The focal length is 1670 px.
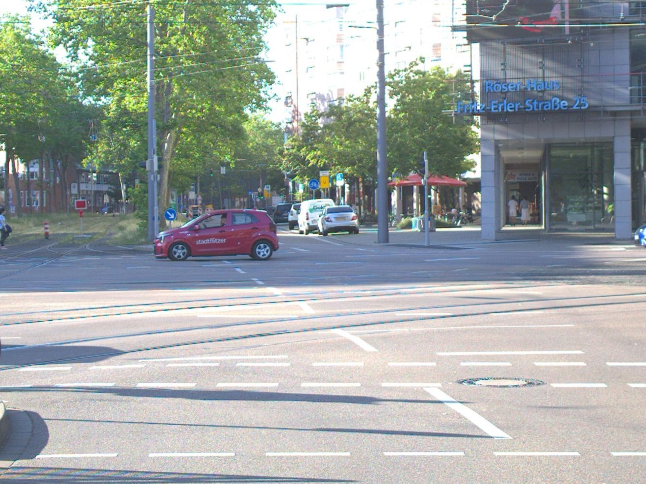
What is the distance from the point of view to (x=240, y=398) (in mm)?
13452

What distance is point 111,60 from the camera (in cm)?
7815

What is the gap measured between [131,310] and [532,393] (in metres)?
12.1

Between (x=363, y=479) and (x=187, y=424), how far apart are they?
2623 millimetres

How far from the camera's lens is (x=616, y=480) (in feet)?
30.8

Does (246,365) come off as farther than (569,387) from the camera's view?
Yes

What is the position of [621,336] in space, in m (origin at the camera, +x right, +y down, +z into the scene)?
(3.38, 1.07, 19.00)

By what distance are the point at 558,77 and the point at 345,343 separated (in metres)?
45.6

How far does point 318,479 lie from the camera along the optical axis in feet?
30.9

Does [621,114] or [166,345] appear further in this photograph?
[621,114]

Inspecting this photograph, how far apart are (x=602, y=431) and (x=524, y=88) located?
52.1 metres

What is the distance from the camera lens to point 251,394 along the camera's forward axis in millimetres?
13723

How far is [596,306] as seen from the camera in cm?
2501

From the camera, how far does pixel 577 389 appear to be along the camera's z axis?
46.2 feet

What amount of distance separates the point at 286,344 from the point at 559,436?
7.57 meters

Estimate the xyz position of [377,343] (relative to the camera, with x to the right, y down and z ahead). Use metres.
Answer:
(0.60, 1.11, 18.38)

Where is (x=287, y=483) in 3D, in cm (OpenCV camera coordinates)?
(-20, 134, 935)

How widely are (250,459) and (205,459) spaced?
28cm

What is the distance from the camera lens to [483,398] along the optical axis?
13.5 metres

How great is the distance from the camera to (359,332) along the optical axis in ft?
66.1

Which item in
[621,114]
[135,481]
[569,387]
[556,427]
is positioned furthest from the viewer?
[621,114]

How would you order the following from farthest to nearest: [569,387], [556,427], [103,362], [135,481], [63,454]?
[103,362] → [569,387] → [556,427] → [63,454] → [135,481]

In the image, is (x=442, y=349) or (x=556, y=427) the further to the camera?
(x=442, y=349)
